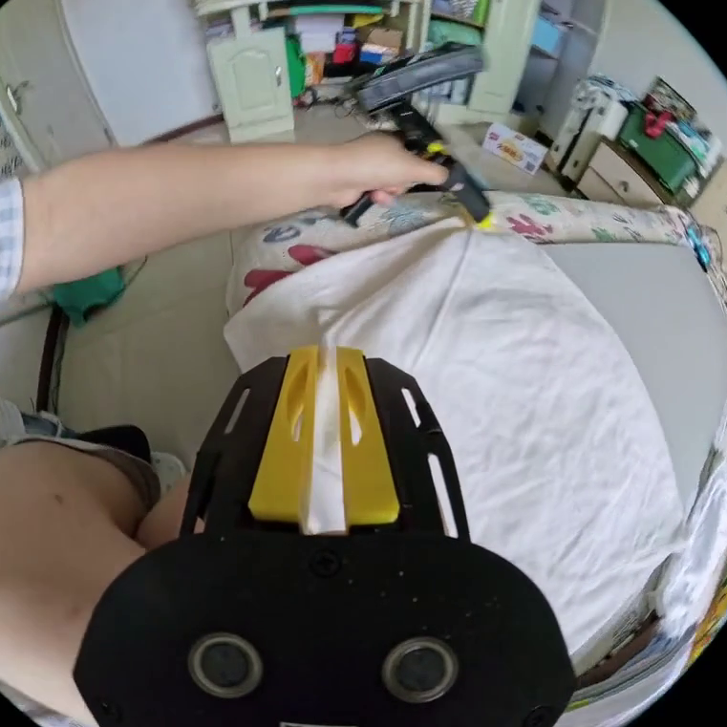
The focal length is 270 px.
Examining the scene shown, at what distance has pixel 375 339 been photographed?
209 millimetres

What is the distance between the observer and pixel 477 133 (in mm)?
1314

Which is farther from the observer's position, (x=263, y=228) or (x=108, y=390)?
(x=108, y=390)

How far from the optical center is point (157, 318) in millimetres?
779

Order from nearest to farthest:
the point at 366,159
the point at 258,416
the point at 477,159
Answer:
1. the point at 258,416
2. the point at 366,159
3. the point at 477,159

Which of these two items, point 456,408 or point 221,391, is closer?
point 456,408

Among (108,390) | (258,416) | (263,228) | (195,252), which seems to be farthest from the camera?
(195,252)

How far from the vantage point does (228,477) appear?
6.2cm

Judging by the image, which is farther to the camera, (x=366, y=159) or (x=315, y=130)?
(x=315, y=130)

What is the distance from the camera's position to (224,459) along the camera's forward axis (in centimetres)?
6.7

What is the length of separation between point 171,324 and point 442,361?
932 millimetres

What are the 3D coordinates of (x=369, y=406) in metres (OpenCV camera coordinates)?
(0.002, 0.014, 0.089)

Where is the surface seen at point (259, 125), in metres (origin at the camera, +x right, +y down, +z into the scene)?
(-0.556, -1.374, 1.097)

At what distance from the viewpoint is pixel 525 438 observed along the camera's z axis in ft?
0.639

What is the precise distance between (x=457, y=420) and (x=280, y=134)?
1.806 m

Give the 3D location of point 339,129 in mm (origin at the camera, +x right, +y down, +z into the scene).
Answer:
(-98, -1383, 1226)

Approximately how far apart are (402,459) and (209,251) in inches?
43.67

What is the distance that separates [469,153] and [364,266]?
1.587 metres

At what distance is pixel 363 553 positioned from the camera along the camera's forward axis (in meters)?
0.047

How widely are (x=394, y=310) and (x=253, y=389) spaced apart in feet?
0.513

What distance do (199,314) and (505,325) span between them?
0.898 m

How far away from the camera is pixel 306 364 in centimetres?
10.7

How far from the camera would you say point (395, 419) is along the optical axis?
0.084m
